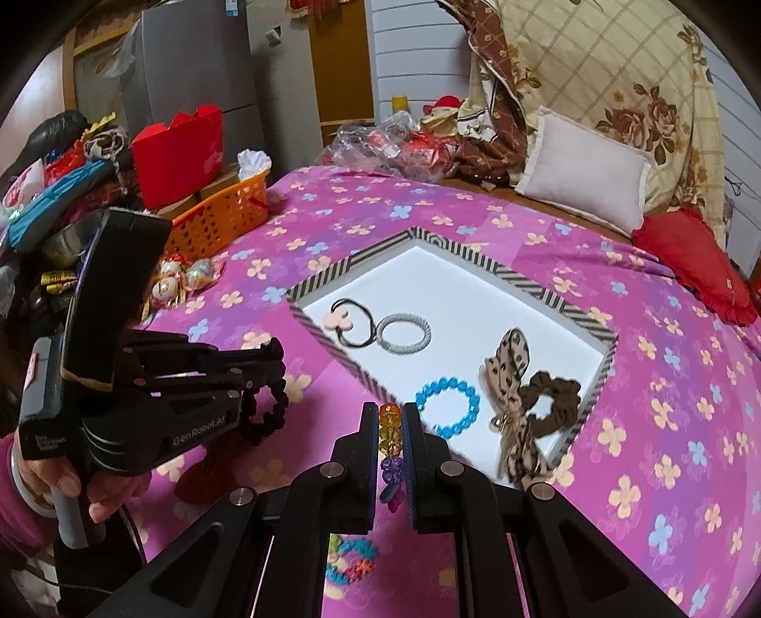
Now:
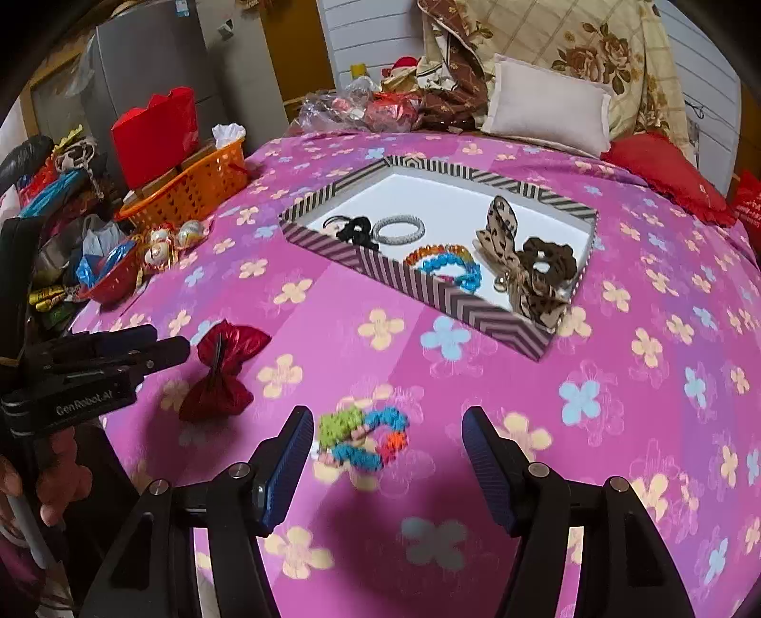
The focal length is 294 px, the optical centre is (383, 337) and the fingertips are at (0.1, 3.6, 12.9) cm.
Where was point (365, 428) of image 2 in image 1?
[339, 553]
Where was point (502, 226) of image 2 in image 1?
[512, 363]
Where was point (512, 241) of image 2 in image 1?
[519, 380]
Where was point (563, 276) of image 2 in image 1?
[562, 424]
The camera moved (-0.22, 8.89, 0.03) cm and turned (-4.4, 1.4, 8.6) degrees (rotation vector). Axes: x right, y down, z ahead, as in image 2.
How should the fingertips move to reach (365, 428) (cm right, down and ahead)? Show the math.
Same point in image 1: (339, 553)
Lens distortion: too large to triangulate
Depth by eye ≈ 18.1 cm
Right of the camera ≈ -1.1 cm
Down from the camera ≈ 5.8 cm
Offset = (right, down, depth) - fingertips = (-1.1, 5.8, 18.1) - (0.1, 3.6, 12.9) = (-1.2, 2.2, 5.2) cm
Would closing now pinch that exact spot? no
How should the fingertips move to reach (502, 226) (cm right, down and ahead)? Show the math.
Same point in image 1: (512, 363)
Lens distortion: too large to triangulate
Depth by eye ≈ 24.0 cm
Right of the camera ≈ 11.0 cm
Down from the camera ≈ -10.2 cm
Offset = (right, down, depth) - fingertips = (11.0, -10.2, 24.0) - (0.1, 3.6, 12.9) = (10.9, -13.8, 11.1) cm
Would closing now pinch that exact spot? no
